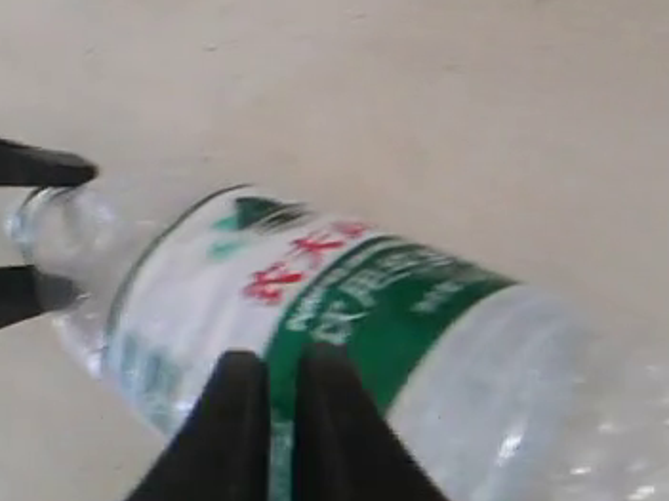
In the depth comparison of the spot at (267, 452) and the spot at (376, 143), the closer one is the spot at (267, 452).
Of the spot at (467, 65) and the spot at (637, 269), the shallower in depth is the spot at (637, 269).
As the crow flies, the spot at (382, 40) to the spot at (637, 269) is 10.5 cm.
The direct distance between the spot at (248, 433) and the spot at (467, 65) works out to 19.7 cm.
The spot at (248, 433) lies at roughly 9.4 cm from the camera.
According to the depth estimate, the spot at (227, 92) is 31.7 cm from the camera.
